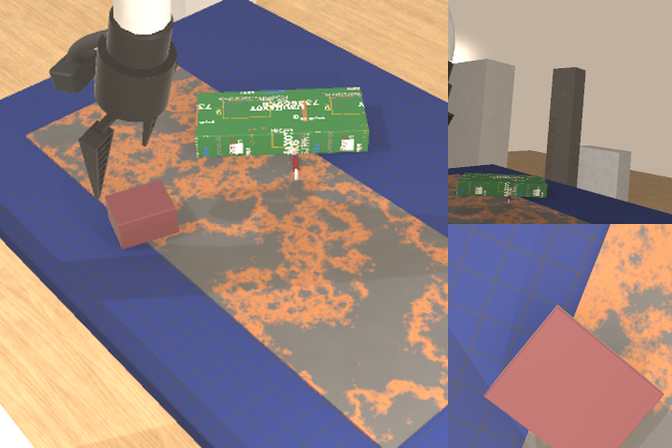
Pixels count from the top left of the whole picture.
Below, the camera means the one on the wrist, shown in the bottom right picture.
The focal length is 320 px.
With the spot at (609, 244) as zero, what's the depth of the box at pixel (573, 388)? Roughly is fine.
roughly -1 in

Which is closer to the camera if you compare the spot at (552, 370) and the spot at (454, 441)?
the spot at (552, 370)

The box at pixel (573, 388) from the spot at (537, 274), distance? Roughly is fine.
roughly 3 in

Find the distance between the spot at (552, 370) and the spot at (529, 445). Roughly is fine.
roughly 3 in

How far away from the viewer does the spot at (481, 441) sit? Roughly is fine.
roughly 8 in

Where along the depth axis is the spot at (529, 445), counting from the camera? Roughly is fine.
roughly 8 in

